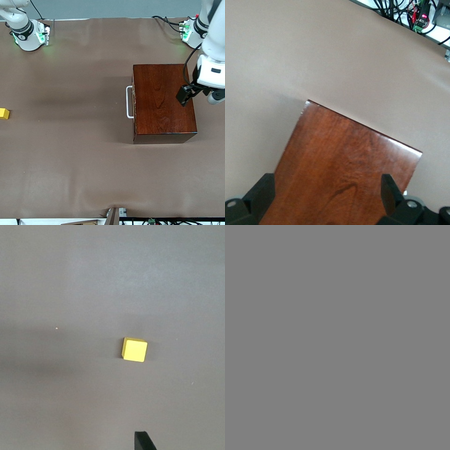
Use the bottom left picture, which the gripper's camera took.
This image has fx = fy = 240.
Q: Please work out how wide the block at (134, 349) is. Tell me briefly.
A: Measured across, the block at (134, 349) comes to 5.8 cm.
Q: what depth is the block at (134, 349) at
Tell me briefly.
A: The block at (134, 349) lies at roughly 57.9 cm from the camera.
